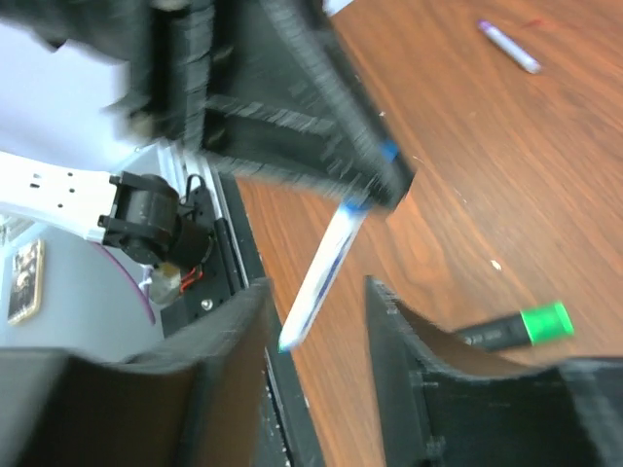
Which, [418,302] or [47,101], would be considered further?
[47,101]

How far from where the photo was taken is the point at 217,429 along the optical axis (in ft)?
0.262

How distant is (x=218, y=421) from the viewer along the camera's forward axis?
0.081 meters

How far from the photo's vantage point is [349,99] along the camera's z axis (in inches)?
5.11

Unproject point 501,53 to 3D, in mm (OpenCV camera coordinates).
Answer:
(207, -210, 429)

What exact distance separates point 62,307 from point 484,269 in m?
0.633

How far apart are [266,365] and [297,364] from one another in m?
0.039

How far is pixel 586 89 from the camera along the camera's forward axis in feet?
1.226

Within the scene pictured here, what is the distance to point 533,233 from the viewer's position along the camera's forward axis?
34.9 centimetres

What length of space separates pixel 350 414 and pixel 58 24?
35.8 centimetres

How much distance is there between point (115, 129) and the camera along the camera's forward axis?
2.169 ft

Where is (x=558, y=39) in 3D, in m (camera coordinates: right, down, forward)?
(0.256, -0.214, 0.405)

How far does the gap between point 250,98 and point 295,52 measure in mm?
22

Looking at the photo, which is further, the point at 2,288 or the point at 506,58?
the point at 2,288

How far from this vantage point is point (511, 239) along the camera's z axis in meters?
0.356

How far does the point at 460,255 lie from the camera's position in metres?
0.372

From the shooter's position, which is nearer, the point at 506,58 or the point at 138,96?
the point at 138,96

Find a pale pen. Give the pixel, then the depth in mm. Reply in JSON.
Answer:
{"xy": [508, 46], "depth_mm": 419}
